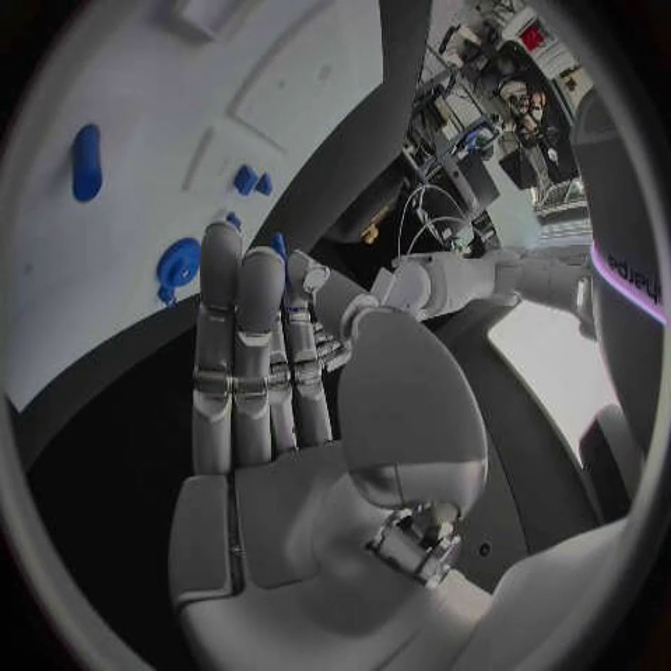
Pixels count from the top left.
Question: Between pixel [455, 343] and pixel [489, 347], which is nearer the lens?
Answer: Pixel [489, 347] sits closer.

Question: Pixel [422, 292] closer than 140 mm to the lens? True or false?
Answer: False

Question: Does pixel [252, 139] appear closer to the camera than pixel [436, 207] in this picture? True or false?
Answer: True

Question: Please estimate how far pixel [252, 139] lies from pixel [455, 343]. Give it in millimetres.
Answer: Approximately 2937 mm.

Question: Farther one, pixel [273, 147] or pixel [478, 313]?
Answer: Pixel [478, 313] is the more distant one.

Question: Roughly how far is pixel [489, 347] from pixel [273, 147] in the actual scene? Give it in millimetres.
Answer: Approximately 2750 mm.

